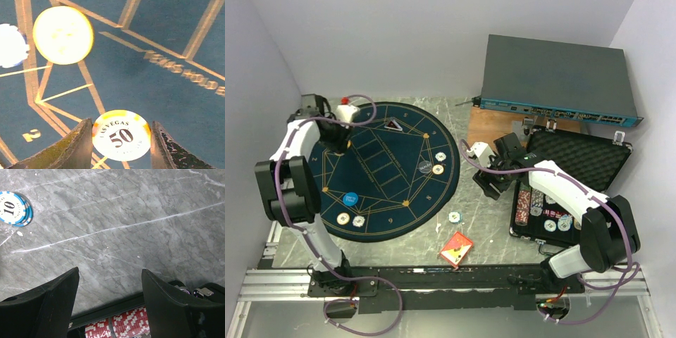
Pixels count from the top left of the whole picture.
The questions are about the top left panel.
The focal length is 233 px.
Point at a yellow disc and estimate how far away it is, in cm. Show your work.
Pixel: (62, 34)
Opposite edges: (32, 35), (94, 35)
Size in the image = 94 - 32 = 62 px
Physical size: about 5.8 cm
Distance = focal length * physical size / size in the image = 233 * 5.8 / 62 = 21.8 cm
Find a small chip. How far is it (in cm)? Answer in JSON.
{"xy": [5, 45], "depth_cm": 22.1}
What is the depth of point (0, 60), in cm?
22.7
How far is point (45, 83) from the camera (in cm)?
23.0
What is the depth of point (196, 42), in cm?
20.2
